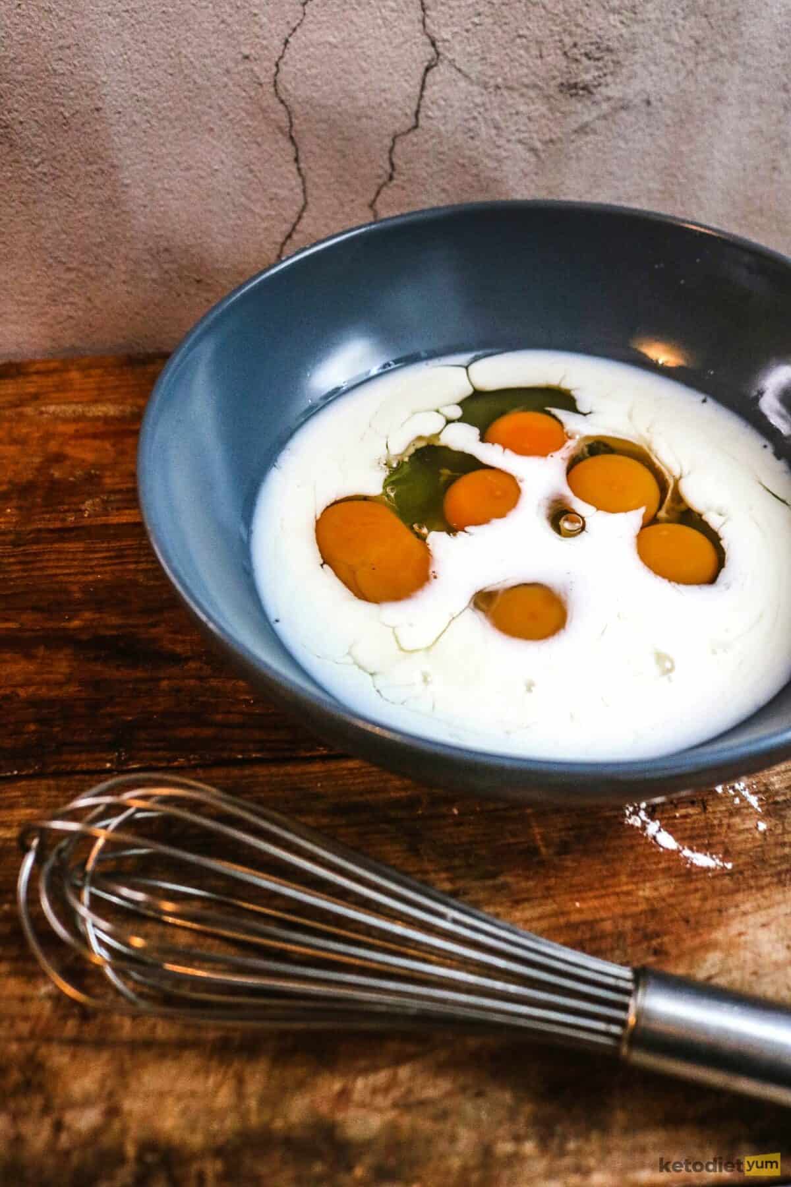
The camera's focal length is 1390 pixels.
Tell me the width of the raw egg @ x=372, y=551 in the real world. Use centimetres. Digits only. 3.4
Tell me the distance from the camera to the raw egg @ x=372, y=551. Use centimetres. Digits only. 53.9
Okay, and how long is the raw egg @ x=372, y=551 (centimetres)? Digits only. 4.8
